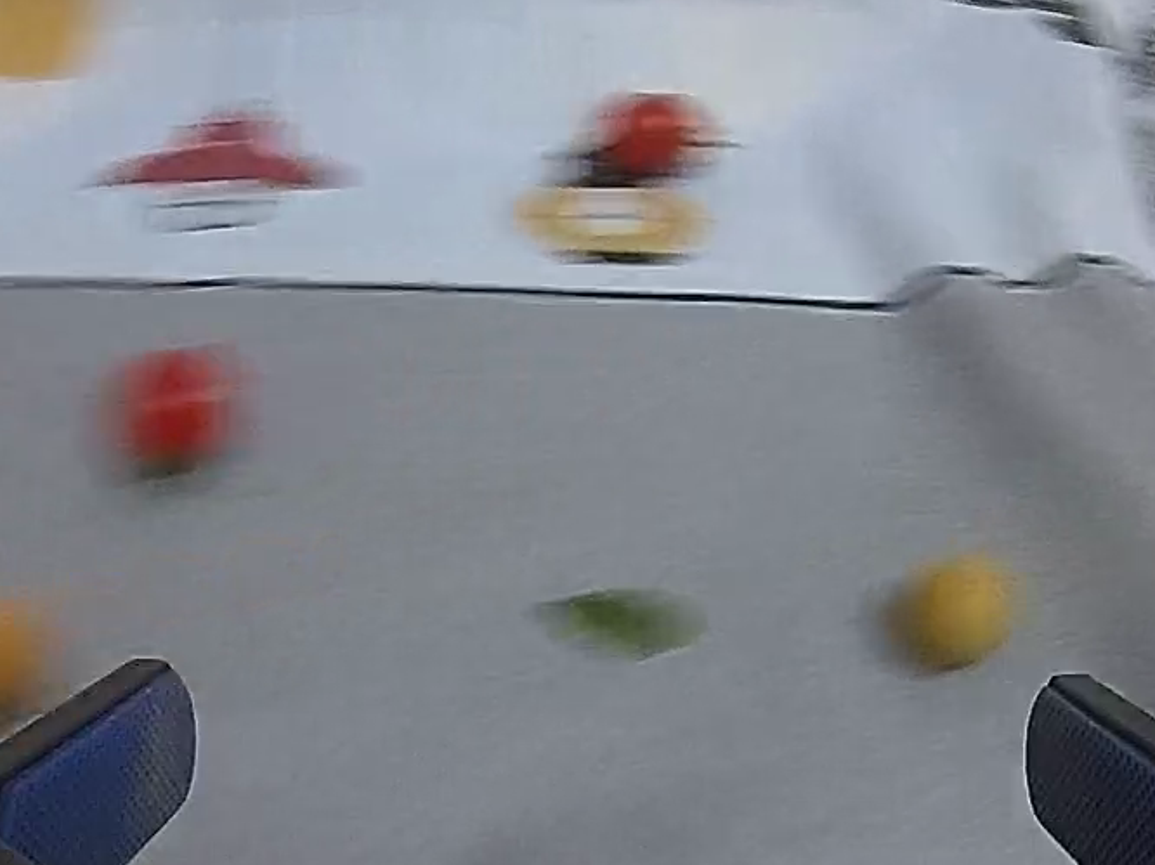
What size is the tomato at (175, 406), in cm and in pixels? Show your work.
Physical span ≈ 3.5 cm
Edge pixels: (175, 349), (175, 479)
Span in the image = 479 - 349 = 130 px
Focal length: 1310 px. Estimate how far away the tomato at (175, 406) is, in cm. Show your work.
Depth = focal length * physical span / span in the image = 1310 * 3.5 / 130 = 35.3 cm
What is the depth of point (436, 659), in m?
0.296
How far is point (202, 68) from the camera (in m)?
0.482
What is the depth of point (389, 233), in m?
0.425
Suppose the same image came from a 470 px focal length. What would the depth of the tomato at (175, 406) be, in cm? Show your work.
Depth = focal length * physical span / span in the image = 470 * 3.5 / 130 = 12.7 cm
